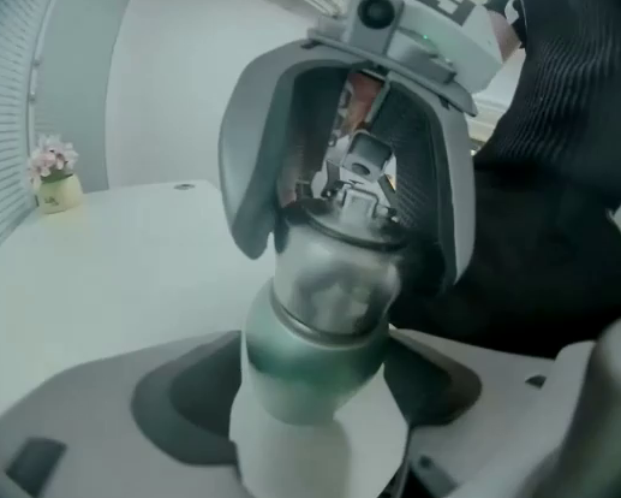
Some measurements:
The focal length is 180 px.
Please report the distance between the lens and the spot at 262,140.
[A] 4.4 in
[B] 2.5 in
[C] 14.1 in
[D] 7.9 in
[B] 2.5 in
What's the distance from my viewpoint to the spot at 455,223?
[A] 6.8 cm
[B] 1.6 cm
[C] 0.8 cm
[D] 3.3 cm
[A] 6.8 cm
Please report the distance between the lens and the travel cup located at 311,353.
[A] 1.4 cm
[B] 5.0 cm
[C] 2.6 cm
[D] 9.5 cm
[B] 5.0 cm
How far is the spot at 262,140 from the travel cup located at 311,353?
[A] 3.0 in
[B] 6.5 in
[A] 3.0 in
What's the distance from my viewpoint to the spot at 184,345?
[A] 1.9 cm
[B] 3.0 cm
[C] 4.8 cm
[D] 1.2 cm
[C] 4.8 cm
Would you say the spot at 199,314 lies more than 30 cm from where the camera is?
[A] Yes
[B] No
[B] No
